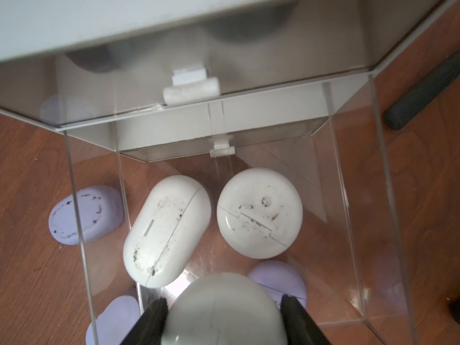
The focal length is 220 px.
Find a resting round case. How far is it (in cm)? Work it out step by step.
Location: (259, 214)
Edges: (237, 251), (282, 175)
Span in the image = sqrt((282 - 237)^2 + (251 - 175)^2) = 88 px
Actual span: about 4.8 cm
Depth = focal length * actual span / span in the image = 220 * 4.8 / 88 = 12.0 cm
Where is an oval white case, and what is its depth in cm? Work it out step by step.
Location: (166, 232)
Edges: (137, 216), (195, 247)
Span in the image = sqrt((195 - 137)^2 + (247 - 216)^2) = 66 px
Actual span: about 3.8 cm
Depth = focal length * actual span / span in the image = 220 * 3.8 / 66 = 12.7 cm
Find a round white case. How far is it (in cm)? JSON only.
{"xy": [223, 330], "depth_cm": 7.4}
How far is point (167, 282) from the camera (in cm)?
12.6
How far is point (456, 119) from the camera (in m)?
0.176
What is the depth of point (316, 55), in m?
0.078
